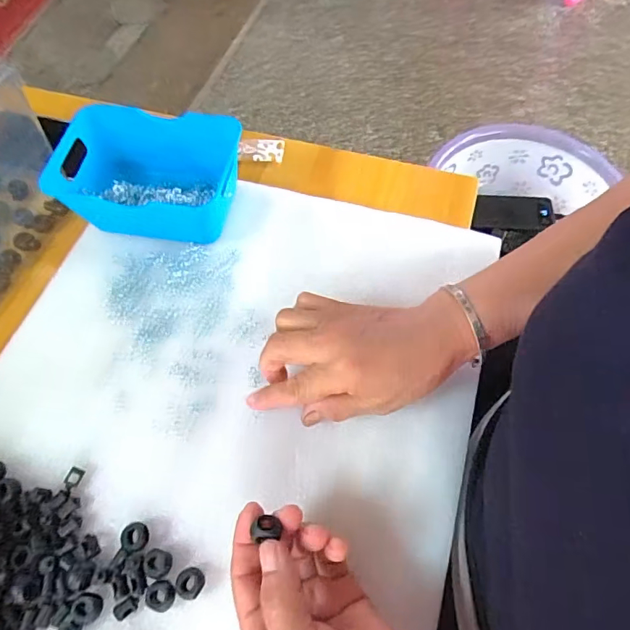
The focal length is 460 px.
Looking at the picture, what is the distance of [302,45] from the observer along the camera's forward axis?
52.60 inches

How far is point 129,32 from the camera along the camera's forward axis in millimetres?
1358

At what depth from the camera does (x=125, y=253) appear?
41.9cm

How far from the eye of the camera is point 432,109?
1186 millimetres

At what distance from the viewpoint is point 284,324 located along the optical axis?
1.056 feet

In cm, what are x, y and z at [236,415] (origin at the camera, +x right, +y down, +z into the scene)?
(-5.9, 7.5, 34.7)

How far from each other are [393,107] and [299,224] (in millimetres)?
918

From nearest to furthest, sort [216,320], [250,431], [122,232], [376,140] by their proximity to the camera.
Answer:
1. [250,431]
2. [216,320]
3. [122,232]
4. [376,140]

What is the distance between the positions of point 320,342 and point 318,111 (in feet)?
3.41

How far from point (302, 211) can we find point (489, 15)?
1302 millimetres

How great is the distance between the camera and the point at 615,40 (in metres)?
1.27

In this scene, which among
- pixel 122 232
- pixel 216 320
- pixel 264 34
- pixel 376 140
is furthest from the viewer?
pixel 264 34

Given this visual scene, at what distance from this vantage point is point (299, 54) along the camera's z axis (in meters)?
1.32

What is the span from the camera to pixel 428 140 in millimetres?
1146

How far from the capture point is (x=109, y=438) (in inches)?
13.55

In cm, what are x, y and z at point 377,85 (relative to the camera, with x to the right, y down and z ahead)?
(16.5, -60.7, 121.9)

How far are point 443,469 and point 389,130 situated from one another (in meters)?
1.01

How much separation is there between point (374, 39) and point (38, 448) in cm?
137.1

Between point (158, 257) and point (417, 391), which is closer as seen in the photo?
point (417, 391)

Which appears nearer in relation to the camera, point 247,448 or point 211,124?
point 247,448

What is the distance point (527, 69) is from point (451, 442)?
1.27m

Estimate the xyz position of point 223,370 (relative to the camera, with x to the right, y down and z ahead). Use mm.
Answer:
(-72, 44, 365)

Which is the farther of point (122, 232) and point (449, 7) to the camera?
point (449, 7)
